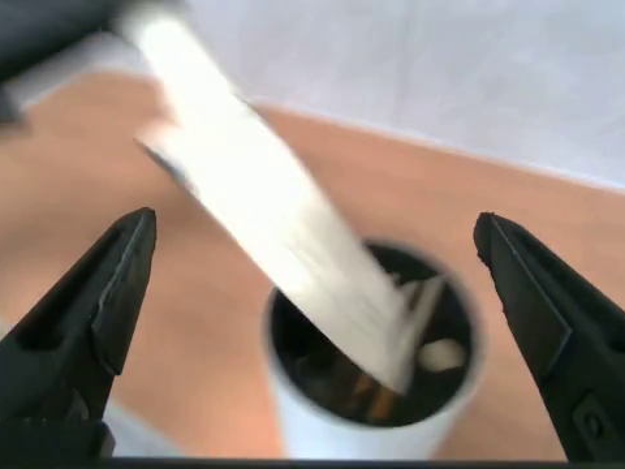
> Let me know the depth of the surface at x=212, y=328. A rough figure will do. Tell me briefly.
Roughly 54cm from the viewpoint.
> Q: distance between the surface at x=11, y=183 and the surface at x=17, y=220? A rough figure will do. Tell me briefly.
~13cm
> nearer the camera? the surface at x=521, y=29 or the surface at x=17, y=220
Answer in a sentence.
Pretty sure it's the surface at x=521, y=29.
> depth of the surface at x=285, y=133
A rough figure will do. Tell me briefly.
Depth: 84cm.
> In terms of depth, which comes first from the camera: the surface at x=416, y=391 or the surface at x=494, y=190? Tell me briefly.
Going with the surface at x=416, y=391.
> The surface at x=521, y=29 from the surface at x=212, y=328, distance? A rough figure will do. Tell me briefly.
57cm
